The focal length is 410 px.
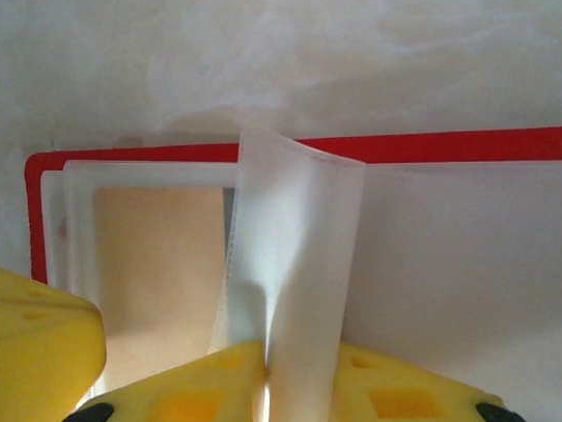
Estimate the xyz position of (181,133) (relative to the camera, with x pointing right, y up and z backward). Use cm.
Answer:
(-2.6, 2.0, -10.8)

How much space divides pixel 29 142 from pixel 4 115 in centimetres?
1.3

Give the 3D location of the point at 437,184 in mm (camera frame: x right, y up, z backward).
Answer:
(32, 6, -82)

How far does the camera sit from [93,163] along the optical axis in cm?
10.6

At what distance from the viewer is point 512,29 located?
0.079 m

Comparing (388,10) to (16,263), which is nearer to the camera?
(388,10)

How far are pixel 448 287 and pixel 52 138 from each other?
0.117 metres

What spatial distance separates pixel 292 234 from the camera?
0.084 metres

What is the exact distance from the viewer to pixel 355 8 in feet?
0.294

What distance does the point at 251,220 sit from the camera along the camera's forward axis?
90mm

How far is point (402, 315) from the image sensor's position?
8.8 cm

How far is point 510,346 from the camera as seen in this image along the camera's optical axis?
0.084m

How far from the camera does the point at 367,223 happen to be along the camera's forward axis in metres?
0.086

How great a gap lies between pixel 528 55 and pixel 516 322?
5.5 centimetres

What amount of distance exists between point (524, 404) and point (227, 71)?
10.2cm

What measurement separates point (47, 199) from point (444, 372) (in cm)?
10.7

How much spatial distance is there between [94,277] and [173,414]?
0.169 feet

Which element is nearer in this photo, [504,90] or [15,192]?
[504,90]

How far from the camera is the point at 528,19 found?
0.257 feet

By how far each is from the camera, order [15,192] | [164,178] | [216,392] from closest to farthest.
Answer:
1. [216,392]
2. [164,178]
3. [15,192]

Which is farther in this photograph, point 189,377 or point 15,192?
point 15,192

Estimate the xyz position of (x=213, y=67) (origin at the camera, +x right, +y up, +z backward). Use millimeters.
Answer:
(-17, 36, -103)

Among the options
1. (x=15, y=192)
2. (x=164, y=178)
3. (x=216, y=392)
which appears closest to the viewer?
(x=216, y=392)
